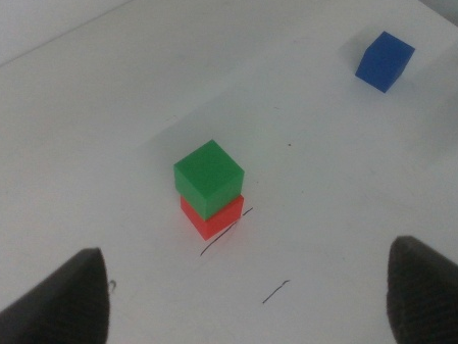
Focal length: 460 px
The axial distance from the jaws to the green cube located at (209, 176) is 291 millimetres.
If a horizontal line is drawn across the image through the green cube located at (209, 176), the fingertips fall below it.
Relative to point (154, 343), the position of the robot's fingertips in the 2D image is higher.
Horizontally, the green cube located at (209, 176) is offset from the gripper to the left.
